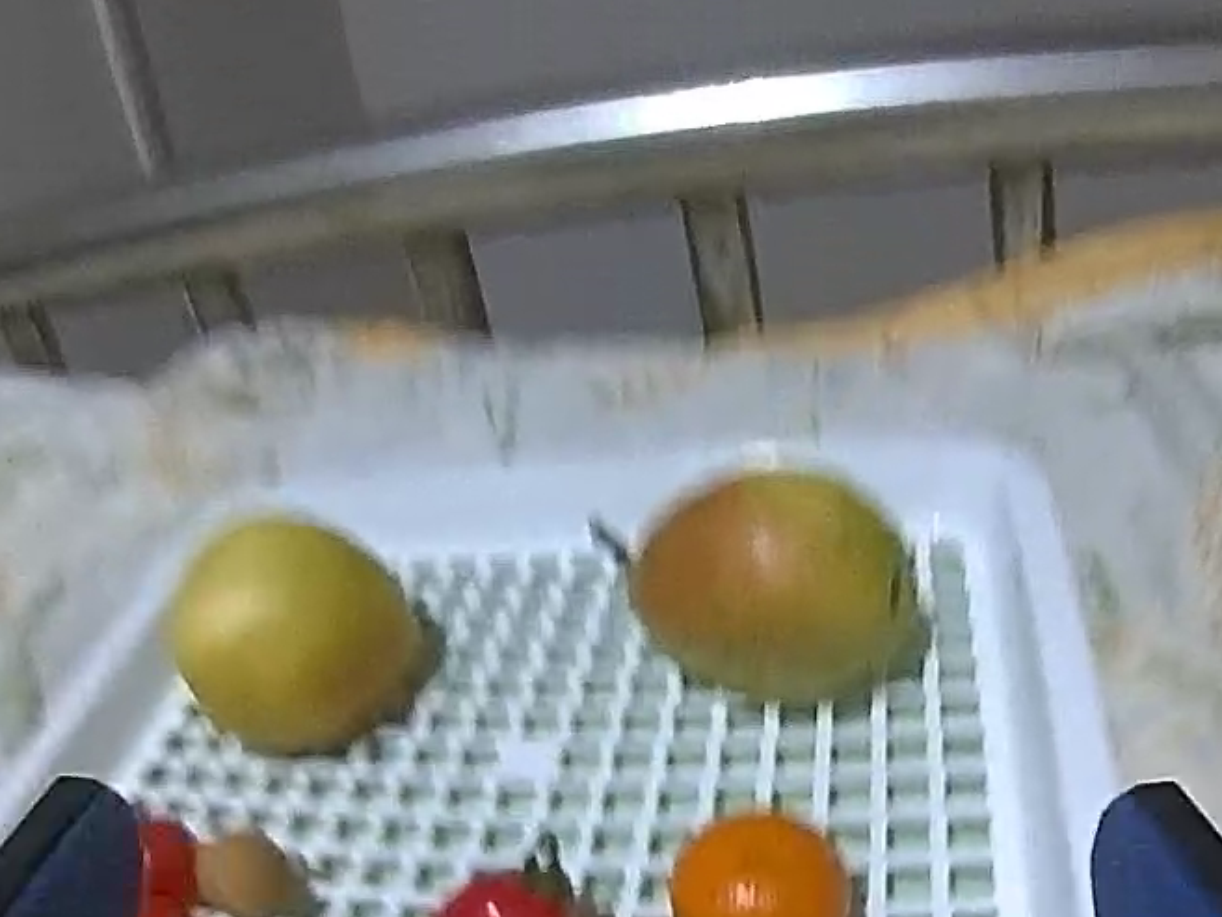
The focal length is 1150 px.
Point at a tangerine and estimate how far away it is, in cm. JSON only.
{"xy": [759, 893], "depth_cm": 23.6}
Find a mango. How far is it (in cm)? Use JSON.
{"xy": [769, 586], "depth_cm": 29.8}
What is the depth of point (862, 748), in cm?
30.7
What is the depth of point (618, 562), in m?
0.406
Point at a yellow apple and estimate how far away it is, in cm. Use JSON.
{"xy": [291, 633], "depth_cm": 31.9}
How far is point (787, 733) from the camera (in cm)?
31.9
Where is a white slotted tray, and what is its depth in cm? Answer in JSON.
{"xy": [1044, 726], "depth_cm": 27.7}
